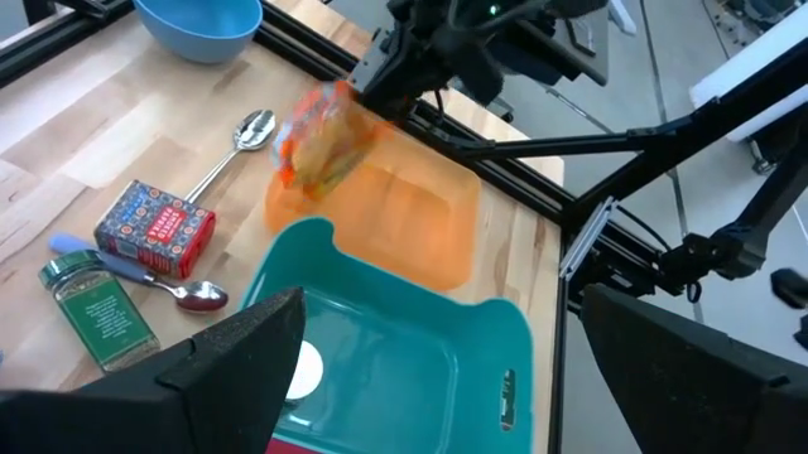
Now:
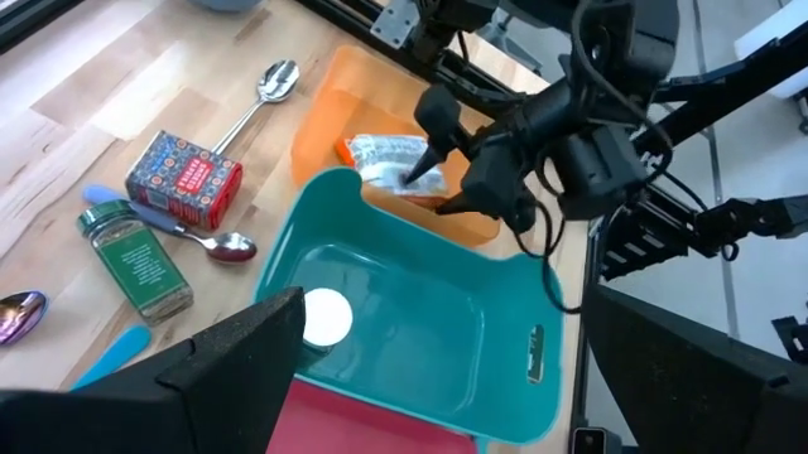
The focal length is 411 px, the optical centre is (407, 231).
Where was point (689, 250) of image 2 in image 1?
[656, 288]
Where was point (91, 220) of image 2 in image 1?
[56, 271]
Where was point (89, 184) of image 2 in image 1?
[55, 234]
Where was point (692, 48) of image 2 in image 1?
[652, 95]
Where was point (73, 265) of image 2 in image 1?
[33, 318]
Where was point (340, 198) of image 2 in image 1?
[313, 246]
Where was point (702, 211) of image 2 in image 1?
[666, 251]
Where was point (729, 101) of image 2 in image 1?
[680, 151]
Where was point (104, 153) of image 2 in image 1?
[73, 202]
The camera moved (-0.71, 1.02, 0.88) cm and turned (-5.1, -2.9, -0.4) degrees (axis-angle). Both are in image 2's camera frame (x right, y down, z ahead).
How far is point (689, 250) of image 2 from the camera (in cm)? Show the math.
Same point in image 1: (656, 288)
Lens distortion: small
Without the rotation = (656, 288) rotated by (5.1, 2.9, 0.4) degrees = (683, 254)
Shift in x = 683 - 689 = -6 px, too small to triangulate
Depth by eye ≈ 76.7 cm
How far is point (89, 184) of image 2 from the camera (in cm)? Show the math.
Same point in image 1: (55, 234)
Lens distortion: small
Without the rotation = (55, 234) rotated by (5.1, 2.9, 0.4) degrees = (89, 196)
Shift in y = 196 - 184 = 12 px
Pixels from centre = 196 - 231 = -35 px
Depth = (focal length × move down - pixels from centre × move ahead) / shift = (411 × 1.02 - (-35) × 0.88) / 12 = (419.22 - (-30.8)) / 12 = 450.02 / 12 = 37.5 cm
